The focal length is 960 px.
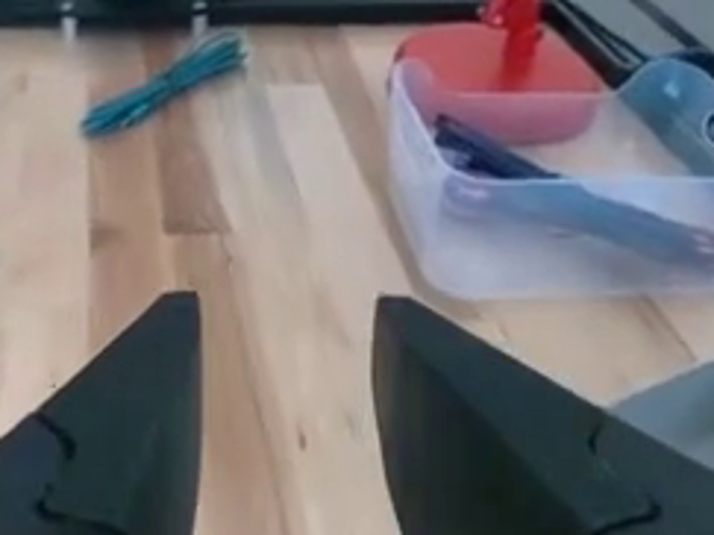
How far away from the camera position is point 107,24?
0.76 meters

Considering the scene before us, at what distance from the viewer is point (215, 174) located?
1.995ft

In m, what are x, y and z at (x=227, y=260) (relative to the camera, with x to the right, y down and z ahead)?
(-0.075, -0.004, 0.541)

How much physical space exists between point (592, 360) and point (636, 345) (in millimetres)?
29

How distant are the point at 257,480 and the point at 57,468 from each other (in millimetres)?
366

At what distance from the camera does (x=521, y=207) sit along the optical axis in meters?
0.50

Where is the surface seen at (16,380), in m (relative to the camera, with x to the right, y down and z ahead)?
(-0.164, 0.055, 0.444)

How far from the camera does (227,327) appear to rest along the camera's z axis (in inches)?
19.54

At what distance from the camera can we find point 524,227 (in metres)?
0.51

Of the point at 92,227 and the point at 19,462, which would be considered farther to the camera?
the point at 92,227

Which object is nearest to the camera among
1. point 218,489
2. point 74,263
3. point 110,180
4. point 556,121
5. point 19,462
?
point 19,462

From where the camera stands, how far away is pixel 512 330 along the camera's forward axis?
0.53 metres

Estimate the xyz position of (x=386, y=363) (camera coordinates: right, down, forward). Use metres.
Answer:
(0.003, 0.010, 0.102)

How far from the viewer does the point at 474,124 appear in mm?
648

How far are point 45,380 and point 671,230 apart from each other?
13.21 inches

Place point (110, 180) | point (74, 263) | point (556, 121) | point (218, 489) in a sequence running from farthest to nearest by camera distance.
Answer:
point (556, 121) > point (110, 180) > point (74, 263) > point (218, 489)

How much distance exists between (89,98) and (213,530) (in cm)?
37.7

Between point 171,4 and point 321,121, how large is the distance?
0.635 ft

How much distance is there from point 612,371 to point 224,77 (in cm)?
36.0

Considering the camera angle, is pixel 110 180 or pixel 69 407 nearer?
pixel 69 407

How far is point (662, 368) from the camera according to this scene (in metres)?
0.52

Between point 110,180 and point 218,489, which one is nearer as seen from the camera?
point 218,489

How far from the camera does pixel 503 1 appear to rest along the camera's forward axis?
69.8cm
